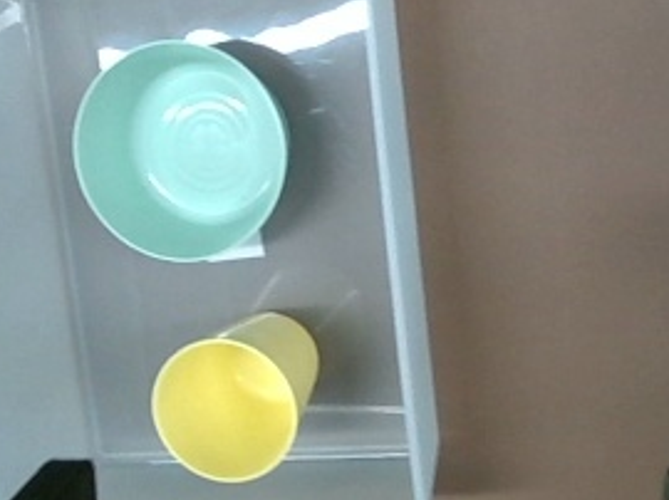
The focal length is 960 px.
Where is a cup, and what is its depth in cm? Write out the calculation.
Position in the image: (229, 397)
Endpoints: (163, 437), (319, 368)
Apparent span = √((319 - 163)² + (437 - 368)²) = 171 px
Physical span ≈ 9.1 cm
Depth = focal length × physical span / apparent span = 960 × 9.1 / 171 = 51.1 cm
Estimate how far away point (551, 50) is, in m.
0.53
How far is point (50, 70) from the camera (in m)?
0.57
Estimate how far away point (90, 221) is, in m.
0.58
